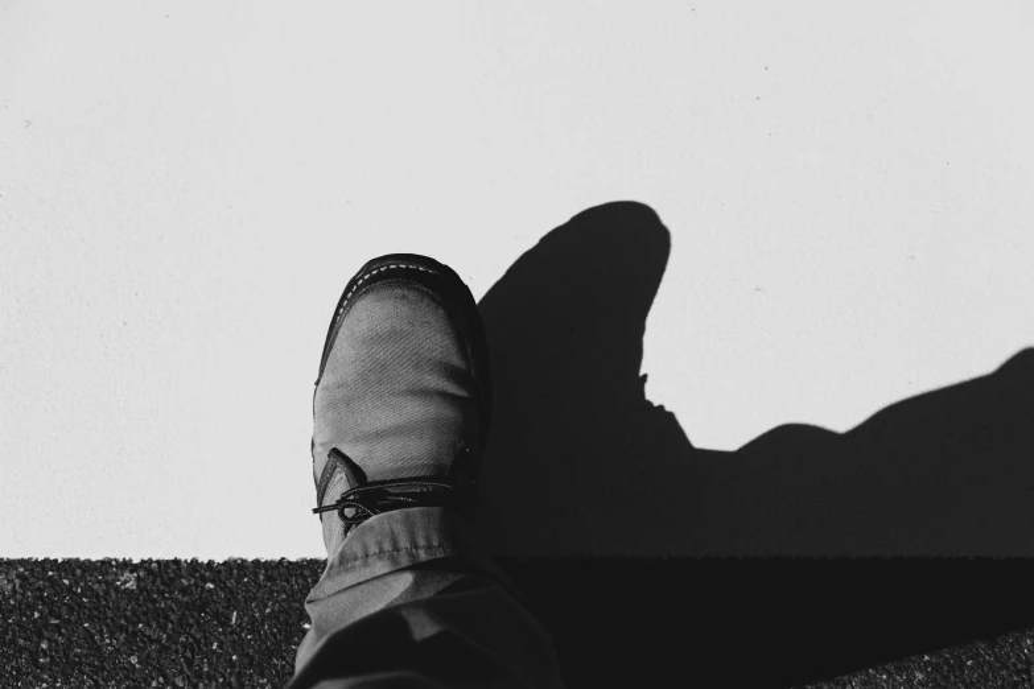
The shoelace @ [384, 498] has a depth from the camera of 622 millimeters.
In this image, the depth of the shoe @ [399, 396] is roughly 655 millimeters.
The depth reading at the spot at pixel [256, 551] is 667 millimeters.
